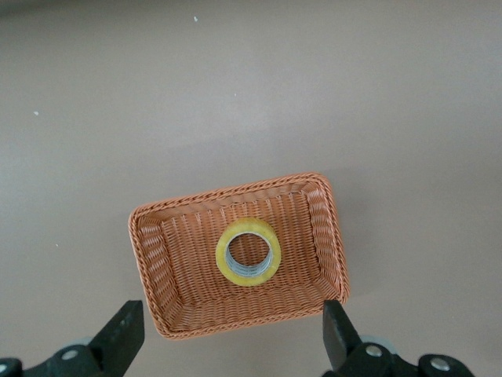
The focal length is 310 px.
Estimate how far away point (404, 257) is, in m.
0.56
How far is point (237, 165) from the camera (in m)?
0.55
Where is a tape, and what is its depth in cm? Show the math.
Location: (239, 274)
Edges: (248, 217), (248, 286)
Size in the image = 286 - 217 = 69 px
True size ≈ 11.7 cm
Distance = focal length × true size / size in the image = 310 × 11.7 / 69 = 52.6 cm
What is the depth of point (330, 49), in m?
0.53
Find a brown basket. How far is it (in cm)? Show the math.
Location: (175, 232)
Edges: (140, 276), (340, 237)
Size in the image = √((340 - 140)² + (276 - 237)²) = 204 px
True size ≈ 33.7 cm
Distance = focal length × true size / size in the image = 310 × 33.7 / 204 = 51.2 cm
